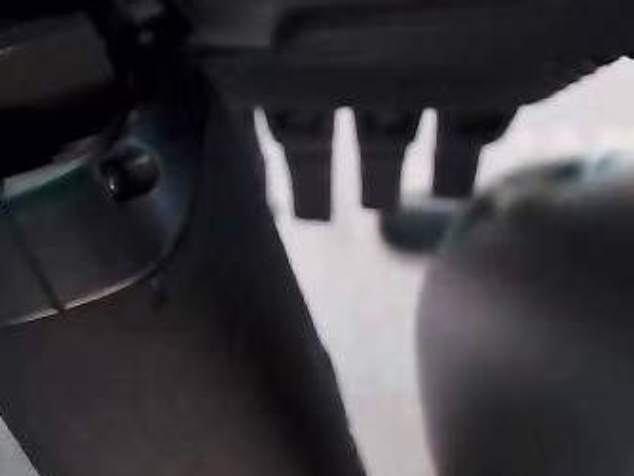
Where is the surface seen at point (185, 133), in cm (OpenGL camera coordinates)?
(-1.4, 1.1, -6.2)

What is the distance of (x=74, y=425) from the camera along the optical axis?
0.064 metres

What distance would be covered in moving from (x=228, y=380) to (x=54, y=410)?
0.063ft

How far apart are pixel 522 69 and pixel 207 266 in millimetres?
44

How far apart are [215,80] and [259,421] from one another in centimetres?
4.1

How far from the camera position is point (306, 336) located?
74 millimetres

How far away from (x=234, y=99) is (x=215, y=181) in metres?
0.015

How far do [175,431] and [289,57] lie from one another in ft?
0.150

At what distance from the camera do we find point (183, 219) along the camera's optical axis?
61mm

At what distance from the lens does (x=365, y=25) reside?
2.43 inches

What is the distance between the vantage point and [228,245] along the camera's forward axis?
64 millimetres

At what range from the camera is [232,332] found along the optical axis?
0.213ft

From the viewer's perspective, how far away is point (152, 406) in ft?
0.210

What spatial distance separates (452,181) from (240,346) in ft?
0.299

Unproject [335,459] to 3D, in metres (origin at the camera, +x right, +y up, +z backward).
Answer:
(0.002, -0.030, -0.075)

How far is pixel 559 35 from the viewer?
0.063 m

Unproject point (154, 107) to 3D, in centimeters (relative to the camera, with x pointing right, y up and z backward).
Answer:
(-1.7, 1.3, -6.0)

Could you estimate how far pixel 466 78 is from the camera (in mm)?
72
